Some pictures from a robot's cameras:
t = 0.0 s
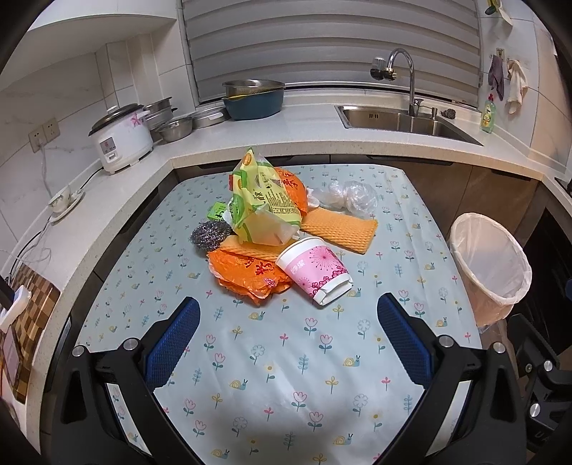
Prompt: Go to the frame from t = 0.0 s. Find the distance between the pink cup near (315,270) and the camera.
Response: approx. 282 mm

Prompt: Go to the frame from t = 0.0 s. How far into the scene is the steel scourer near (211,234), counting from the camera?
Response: approx. 353 mm

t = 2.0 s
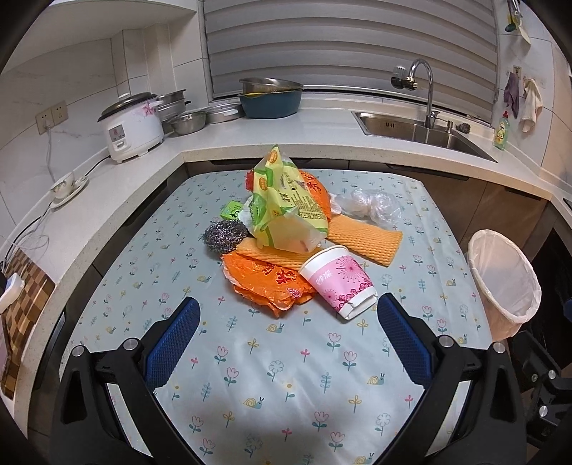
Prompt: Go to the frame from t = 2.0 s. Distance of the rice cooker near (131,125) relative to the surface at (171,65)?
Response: approx. 645 mm

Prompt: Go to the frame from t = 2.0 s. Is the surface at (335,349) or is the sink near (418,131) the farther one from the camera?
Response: the sink near (418,131)

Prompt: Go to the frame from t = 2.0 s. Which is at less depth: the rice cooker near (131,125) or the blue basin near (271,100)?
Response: the rice cooker

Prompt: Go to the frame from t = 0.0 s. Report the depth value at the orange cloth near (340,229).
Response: approx. 353 mm

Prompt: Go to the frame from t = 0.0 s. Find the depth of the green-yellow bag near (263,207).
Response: approx. 267 mm

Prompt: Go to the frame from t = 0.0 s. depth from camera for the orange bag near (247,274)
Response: approx. 293 mm

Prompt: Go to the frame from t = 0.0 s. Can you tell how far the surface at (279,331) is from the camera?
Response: approx. 259 mm

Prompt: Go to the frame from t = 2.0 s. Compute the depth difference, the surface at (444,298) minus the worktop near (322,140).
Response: approx. -312 mm

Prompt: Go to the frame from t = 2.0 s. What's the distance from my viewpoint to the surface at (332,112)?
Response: approx. 879 mm

